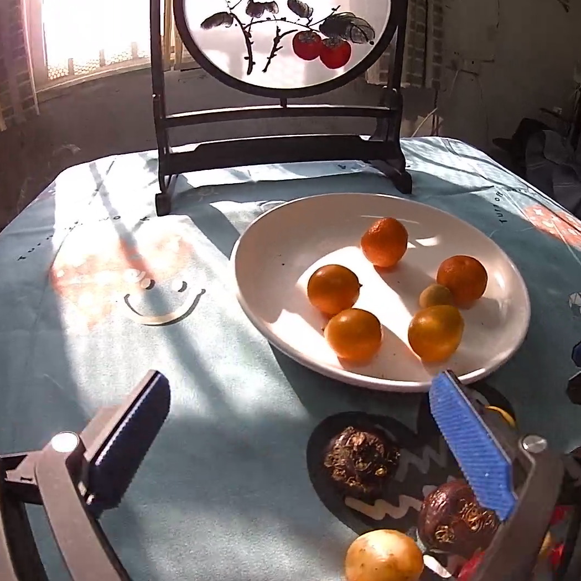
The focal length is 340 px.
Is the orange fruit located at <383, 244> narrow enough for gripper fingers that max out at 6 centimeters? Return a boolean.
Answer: True
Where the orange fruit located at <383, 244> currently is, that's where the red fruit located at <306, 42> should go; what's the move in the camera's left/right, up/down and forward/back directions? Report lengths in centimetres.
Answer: 6.4 right, 28.9 down, 9.0 back
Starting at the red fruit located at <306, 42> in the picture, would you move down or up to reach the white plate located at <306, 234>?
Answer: down
